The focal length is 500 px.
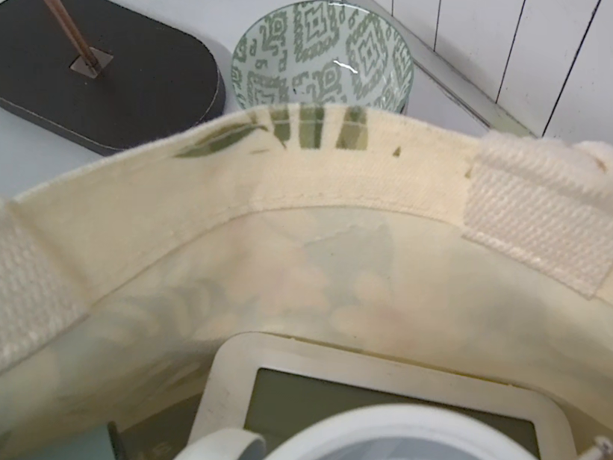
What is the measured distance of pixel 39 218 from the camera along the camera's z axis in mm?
119

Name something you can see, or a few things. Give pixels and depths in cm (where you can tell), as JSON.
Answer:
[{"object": "cream digital clock", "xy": [386, 387]}, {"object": "canvas bag", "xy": [325, 181], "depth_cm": 14.1}]

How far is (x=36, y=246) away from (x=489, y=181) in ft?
0.342

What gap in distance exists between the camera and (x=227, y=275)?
0.157 meters

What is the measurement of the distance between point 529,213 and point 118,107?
15.01 inches

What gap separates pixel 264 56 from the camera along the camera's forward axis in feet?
1.259

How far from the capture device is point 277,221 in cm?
15.0

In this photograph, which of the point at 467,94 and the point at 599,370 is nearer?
the point at 599,370

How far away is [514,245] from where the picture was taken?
13.1 centimetres

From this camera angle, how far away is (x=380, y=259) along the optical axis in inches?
6.02

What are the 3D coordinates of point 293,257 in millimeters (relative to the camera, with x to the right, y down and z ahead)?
(-3, 9, 158)

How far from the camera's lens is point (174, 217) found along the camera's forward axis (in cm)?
13.7

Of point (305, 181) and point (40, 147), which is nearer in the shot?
point (305, 181)

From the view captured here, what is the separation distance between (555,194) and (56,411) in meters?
0.142

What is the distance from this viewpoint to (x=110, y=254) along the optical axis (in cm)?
13.1

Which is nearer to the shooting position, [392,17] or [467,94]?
[467,94]

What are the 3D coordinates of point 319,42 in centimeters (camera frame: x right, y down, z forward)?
(1.5, -12.4, 39.1)

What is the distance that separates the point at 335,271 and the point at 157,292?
0.051 m
